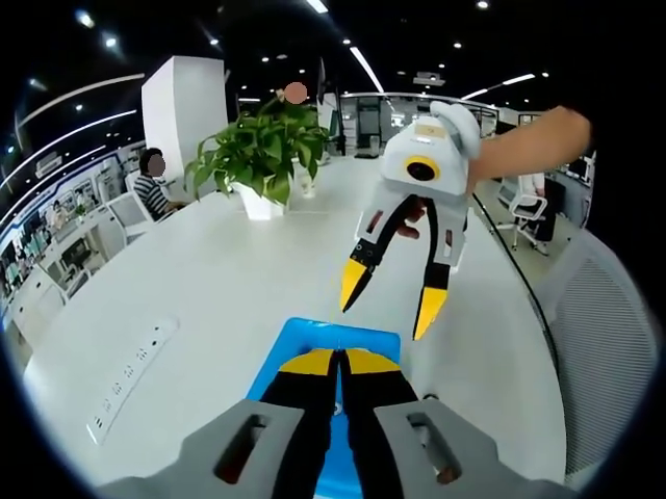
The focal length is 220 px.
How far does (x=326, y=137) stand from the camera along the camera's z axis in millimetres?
531

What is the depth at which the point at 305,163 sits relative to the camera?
1.690ft

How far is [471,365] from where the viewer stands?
0.203 meters

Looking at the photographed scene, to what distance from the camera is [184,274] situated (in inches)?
15.56

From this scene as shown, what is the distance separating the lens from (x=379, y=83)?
14.289 feet

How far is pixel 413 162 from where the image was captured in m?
0.149

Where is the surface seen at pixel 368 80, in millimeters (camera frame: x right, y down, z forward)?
(781, -4268, 4263)

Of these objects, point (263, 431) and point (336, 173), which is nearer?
point (263, 431)

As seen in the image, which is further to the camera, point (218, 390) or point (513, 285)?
point (513, 285)

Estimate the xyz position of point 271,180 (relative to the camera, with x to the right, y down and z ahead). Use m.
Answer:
(-0.159, -0.169, 0.492)

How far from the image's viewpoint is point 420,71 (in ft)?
12.111

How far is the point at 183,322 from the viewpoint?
28.2 cm

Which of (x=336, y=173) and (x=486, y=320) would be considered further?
(x=336, y=173)

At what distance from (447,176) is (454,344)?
0.208 meters

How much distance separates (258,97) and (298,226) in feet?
16.621

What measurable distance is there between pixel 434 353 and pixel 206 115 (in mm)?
3595

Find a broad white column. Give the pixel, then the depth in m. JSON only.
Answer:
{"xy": [193, 109], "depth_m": 2.067}

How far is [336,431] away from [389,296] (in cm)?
21.0
